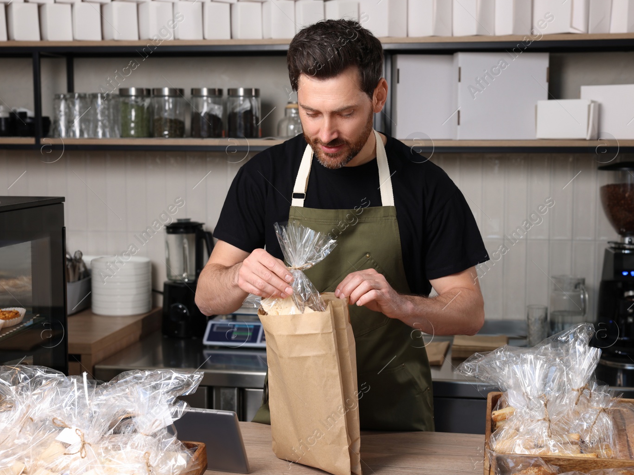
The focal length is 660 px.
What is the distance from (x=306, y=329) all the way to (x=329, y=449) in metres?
0.23

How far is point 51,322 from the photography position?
60.7 inches

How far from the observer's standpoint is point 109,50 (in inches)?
102

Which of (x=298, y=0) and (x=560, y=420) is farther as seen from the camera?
(x=298, y=0)

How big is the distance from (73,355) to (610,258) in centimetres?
203

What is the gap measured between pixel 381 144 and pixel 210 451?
2.81ft

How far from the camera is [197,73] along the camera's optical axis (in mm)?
2854

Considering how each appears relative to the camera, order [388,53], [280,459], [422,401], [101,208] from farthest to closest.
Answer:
[101,208], [388,53], [422,401], [280,459]

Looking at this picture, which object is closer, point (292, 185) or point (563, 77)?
point (292, 185)

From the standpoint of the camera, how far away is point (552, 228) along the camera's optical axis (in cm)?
274

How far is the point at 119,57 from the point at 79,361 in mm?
1321

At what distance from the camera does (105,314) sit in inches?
110

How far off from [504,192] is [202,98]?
4.29 ft

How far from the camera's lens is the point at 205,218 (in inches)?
115

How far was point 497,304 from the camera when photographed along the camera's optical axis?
2.83 metres

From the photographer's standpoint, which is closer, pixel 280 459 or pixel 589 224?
pixel 280 459

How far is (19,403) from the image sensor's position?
3.43 ft

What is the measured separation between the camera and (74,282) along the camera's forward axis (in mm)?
2803

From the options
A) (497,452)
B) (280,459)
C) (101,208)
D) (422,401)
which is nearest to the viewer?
(497,452)

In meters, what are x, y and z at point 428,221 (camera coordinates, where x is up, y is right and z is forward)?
(0.04, 0.27, 1.61)

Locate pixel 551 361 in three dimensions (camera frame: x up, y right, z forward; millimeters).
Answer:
(-216, 408, 1136)

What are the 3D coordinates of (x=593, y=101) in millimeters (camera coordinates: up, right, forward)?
(501, 1017, 2400)

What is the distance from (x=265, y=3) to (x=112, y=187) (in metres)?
1.09
